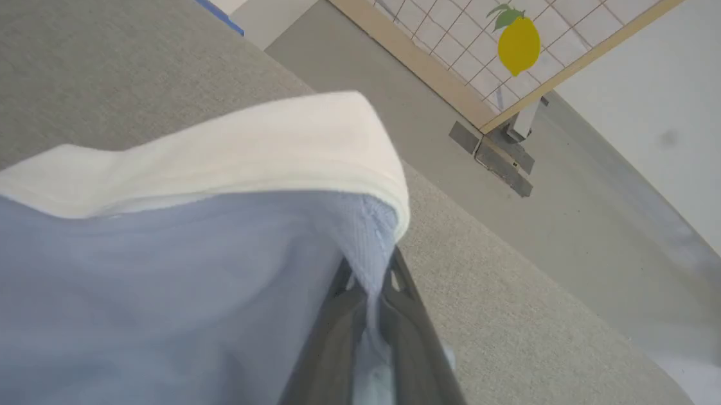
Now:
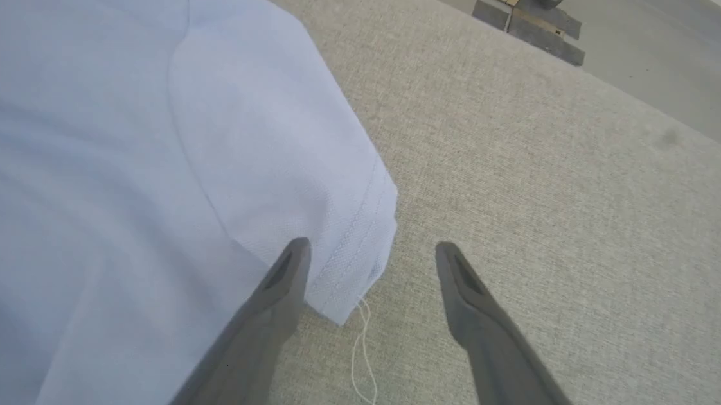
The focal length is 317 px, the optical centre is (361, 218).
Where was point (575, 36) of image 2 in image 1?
[527, 171]
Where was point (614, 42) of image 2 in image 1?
[556, 182]
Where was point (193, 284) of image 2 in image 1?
out of view
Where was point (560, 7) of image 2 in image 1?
[520, 144]
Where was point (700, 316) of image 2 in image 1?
out of view
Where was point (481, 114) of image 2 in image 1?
[454, 321]
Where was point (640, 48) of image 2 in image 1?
[576, 191]
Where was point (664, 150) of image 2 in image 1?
[581, 358]
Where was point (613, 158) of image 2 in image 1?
[544, 365]
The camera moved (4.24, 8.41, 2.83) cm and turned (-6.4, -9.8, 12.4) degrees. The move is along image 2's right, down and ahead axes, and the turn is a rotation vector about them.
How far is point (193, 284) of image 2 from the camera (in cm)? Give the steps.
Same point in image 1: out of view, so can't triangulate
Depth by eye ≈ 12.1 cm
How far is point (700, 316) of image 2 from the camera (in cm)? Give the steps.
Same point in image 1: out of view, so can't triangulate
Depth by eye ≈ 17.1 cm
